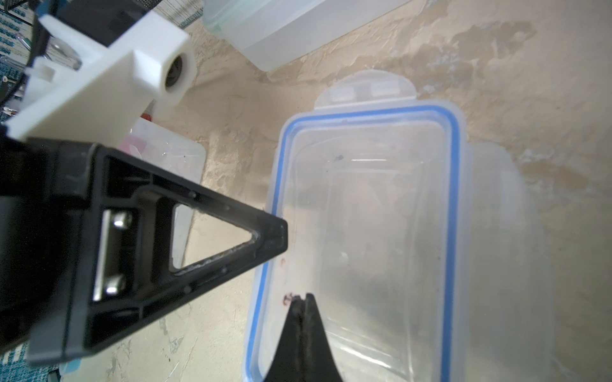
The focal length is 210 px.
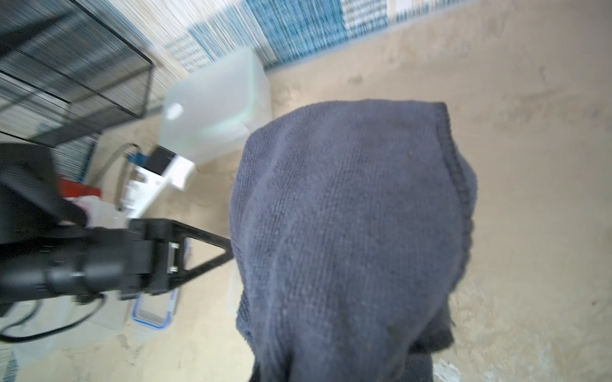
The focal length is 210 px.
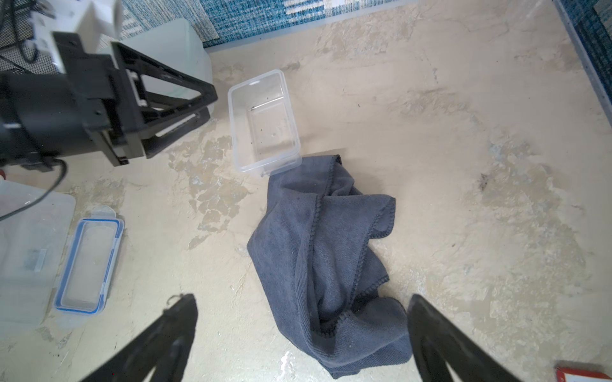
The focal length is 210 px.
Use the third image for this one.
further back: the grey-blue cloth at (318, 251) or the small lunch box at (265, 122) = the small lunch box
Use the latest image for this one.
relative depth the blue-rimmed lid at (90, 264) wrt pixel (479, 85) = 2.2 inches
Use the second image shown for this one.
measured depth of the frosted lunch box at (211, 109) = 13.2 inches
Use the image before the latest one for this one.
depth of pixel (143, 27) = 15.6 inches
